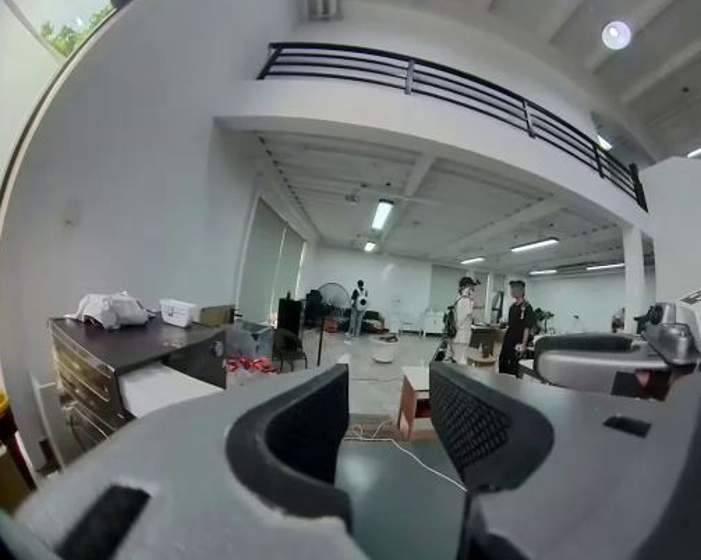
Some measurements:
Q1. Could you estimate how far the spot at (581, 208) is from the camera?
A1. 1.54 metres.

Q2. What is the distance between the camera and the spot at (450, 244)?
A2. 4.47 metres.

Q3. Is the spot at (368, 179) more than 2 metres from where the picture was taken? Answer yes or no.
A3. Yes.

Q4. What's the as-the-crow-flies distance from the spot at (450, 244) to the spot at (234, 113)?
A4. 4.59 metres.

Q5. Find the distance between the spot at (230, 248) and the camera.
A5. 2.37 metres.

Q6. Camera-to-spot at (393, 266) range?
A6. 4.97 metres.

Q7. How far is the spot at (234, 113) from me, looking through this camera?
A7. 1.43 metres.

